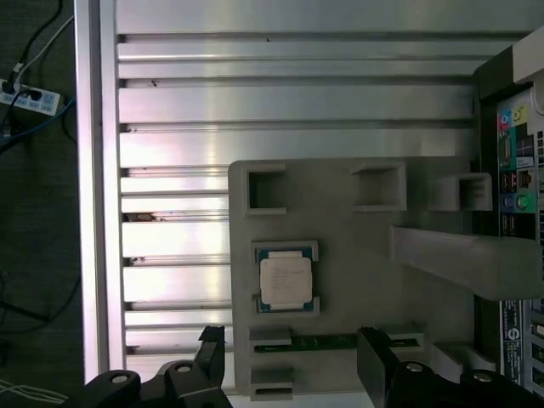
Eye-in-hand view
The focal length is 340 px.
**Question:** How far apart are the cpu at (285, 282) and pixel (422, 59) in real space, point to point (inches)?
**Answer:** Approx. 9.2 inches.

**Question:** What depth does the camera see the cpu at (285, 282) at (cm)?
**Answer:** Approx. 28.1 centimeters.

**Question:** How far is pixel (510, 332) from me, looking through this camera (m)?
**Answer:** Approx. 0.289 meters.

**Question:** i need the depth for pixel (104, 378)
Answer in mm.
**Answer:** Approx. 94 millimeters.

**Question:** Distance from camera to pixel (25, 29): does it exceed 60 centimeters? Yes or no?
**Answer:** Yes.

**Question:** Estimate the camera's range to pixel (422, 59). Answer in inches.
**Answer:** Approx. 11.9 inches.

